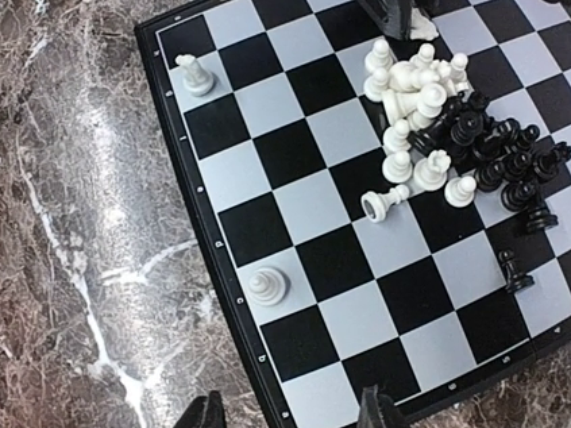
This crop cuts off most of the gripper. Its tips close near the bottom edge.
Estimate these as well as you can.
From fingertips to the small white pawn at pixel column 375, row 204, what's the distance?
Options: 20.7 cm | 9.6 cm | 6.5 cm | 14.1 cm
14.1 cm

From fingertips to the board at pixel column 397, row 303, what's the distance?
Options: 14.0 cm | 8.5 cm
14.0 cm

